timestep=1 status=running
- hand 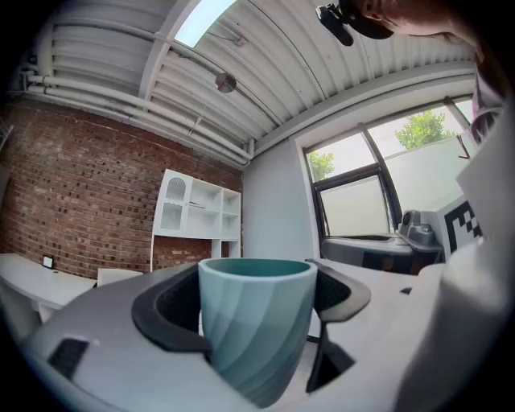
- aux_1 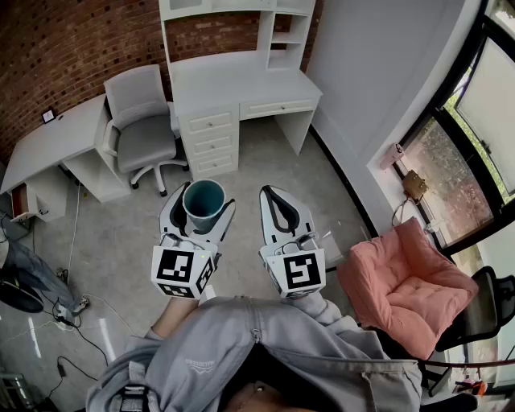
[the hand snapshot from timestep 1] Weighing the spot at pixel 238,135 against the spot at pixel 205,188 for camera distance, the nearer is the spot at pixel 205,188.
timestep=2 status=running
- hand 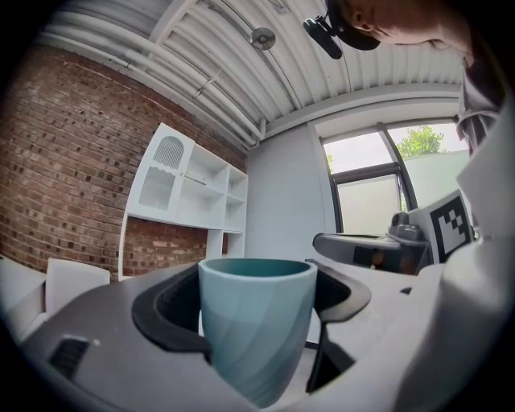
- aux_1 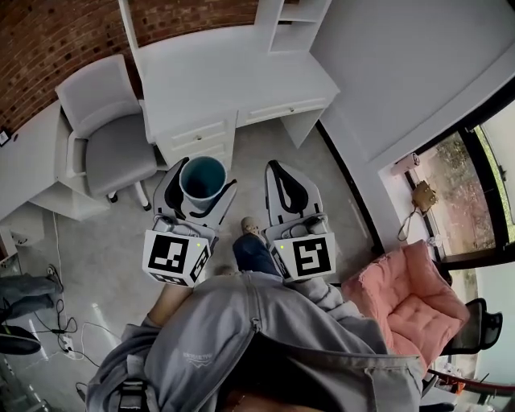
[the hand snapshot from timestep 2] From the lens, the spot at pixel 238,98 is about 4.3 ft away.
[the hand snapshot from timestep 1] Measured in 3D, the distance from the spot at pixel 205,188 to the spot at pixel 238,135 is 3.6 ft.
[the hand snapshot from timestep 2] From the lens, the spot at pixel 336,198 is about 4.2 ft away.
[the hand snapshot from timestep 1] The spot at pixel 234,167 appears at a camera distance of 7.1 ft.
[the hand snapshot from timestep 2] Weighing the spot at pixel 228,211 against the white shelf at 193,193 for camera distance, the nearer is the white shelf at 193,193.
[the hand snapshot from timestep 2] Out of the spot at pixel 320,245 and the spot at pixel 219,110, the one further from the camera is the spot at pixel 219,110.
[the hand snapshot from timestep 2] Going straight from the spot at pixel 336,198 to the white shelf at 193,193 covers 5.0 ft.
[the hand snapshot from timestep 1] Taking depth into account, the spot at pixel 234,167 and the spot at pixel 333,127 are 5.6 ft apart.
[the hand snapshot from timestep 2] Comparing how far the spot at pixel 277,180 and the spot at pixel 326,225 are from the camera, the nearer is the spot at pixel 326,225.
